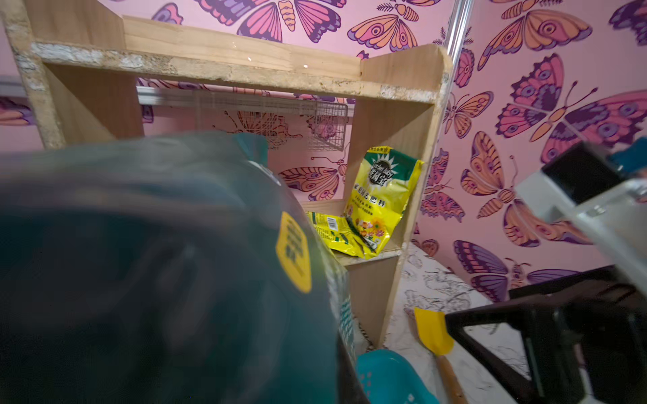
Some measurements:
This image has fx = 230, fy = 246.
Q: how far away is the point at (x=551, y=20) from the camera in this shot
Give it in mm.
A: Depth: 480 millimeters.
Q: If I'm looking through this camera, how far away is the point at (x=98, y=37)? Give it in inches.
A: 9.1 inches from the camera.
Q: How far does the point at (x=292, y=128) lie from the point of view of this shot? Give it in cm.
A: I'd say 57.8 centimeters.
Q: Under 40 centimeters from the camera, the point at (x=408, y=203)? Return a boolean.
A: true
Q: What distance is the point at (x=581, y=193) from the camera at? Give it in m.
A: About 0.131 meters from the camera.
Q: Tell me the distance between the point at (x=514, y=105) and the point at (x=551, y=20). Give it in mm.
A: ~159 millimeters
